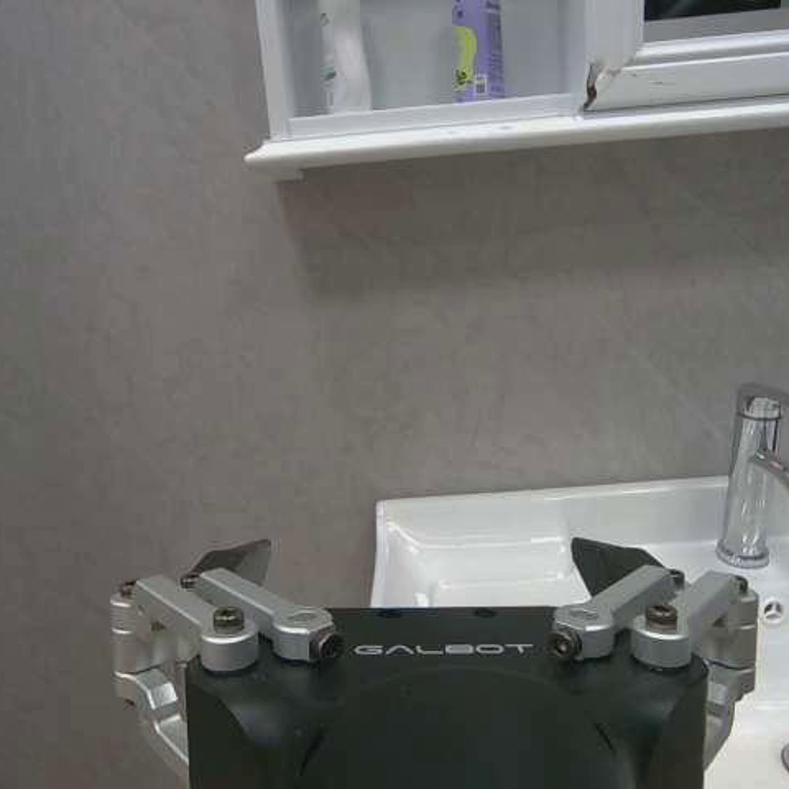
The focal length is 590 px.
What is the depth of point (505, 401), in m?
0.662
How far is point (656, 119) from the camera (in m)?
0.493
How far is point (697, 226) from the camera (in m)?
0.609
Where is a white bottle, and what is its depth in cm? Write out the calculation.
Pixel: (347, 83)
Edge pixels: (325, 57), (364, 54)
Span in pixels = sqrt((364 - 325)**2 + (57 - 54)**2) = 39 px
Actual span ~ 3.6 cm
Distance = focal length * actual span / span in pixels = 590 * 3.6 / 39 = 54.5 cm
